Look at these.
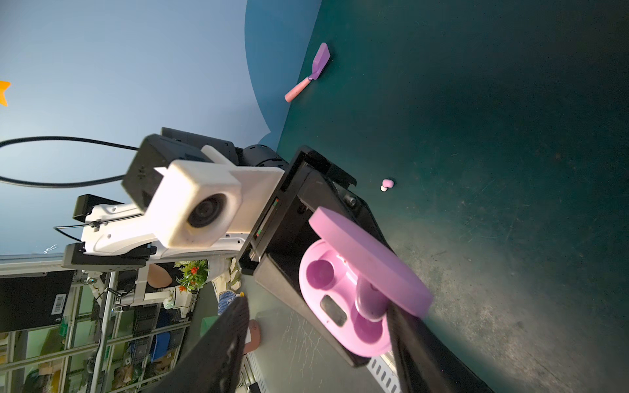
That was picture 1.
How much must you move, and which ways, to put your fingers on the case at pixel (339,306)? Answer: It needs 1.3cm to the right, 1.2cm down and 0.8cm forward.
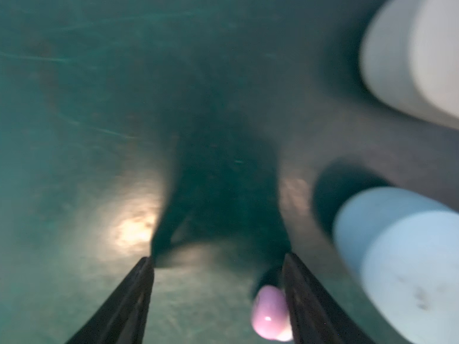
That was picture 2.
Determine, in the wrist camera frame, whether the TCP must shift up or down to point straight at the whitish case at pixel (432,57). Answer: Direction: up.
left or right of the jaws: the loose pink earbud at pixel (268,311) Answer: For the loose pink earbud at pixel (268,311), it's right.
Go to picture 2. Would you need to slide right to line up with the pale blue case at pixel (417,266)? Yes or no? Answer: yes
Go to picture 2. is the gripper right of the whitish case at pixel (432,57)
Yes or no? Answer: no
